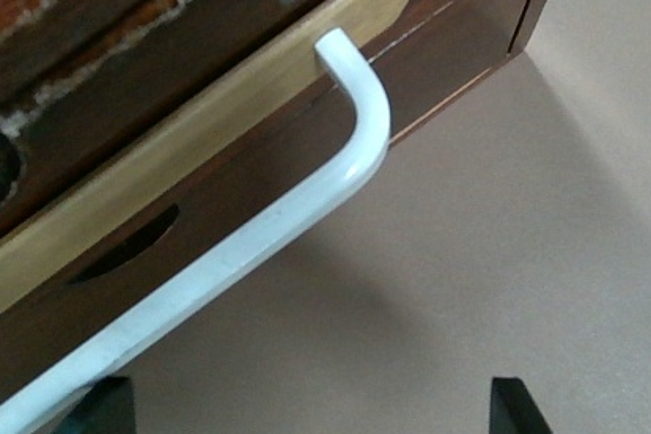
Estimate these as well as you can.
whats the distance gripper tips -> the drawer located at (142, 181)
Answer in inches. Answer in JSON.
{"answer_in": 3.0}
